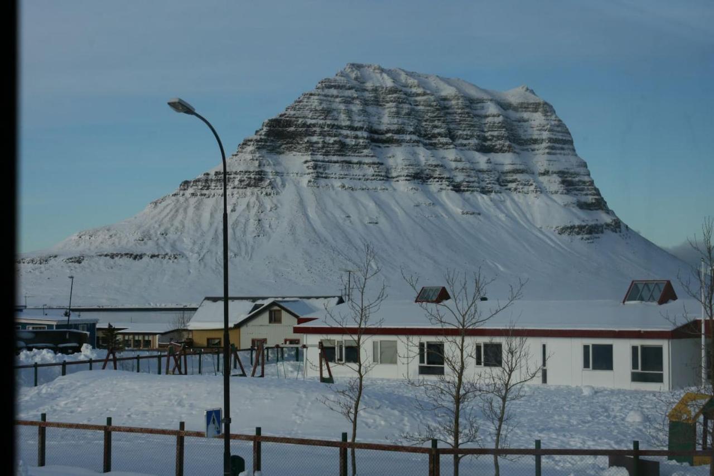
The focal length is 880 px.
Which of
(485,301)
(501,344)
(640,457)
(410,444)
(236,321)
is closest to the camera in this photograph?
(640,457)

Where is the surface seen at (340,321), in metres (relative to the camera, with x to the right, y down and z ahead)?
(-0.84, 4.29, 44.91)

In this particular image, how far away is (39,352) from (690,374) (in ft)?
104

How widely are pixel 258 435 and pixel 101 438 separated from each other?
7.62 metres

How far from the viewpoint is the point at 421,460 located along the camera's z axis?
20.4 m

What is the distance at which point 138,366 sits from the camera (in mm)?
38250

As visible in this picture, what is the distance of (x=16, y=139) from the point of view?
1050cm

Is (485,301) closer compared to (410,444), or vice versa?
(410,444)

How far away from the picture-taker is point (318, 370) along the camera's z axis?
142 feet

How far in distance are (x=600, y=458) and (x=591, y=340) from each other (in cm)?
1816

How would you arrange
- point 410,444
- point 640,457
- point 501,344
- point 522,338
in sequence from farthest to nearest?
1. point 501,344
2. point 522,338
3. point 410,444
4. point 640,457

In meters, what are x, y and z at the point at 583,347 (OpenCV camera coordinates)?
(9.81, 4.75, 37.88)

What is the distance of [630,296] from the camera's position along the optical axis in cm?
4462

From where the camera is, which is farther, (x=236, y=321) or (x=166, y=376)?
(x=236, y=321)

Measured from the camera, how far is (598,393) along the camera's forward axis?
114ft

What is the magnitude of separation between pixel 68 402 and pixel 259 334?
4322cm

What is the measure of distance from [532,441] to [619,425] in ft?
14.9

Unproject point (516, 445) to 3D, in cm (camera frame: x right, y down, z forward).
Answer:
(417, 544, 2294)

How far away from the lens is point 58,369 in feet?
130

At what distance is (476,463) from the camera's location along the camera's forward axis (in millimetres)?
19641

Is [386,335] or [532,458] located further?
[386,335]

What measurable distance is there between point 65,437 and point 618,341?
2347 centimetres

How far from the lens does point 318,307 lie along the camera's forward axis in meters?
76.9
